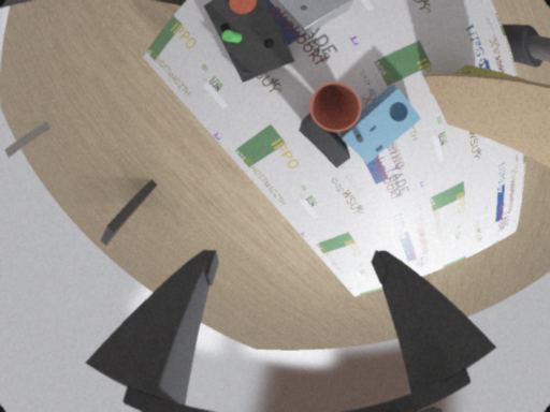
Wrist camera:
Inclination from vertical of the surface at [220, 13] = 90°
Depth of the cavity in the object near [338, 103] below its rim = 10 cm
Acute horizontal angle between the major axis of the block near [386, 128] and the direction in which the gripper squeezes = 52°
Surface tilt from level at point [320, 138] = 0°
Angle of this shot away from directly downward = 41°
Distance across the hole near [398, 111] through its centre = 3 cm
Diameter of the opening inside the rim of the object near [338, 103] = 6 cm
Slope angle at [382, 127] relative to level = 0°
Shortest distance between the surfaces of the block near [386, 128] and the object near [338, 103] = 3 cm
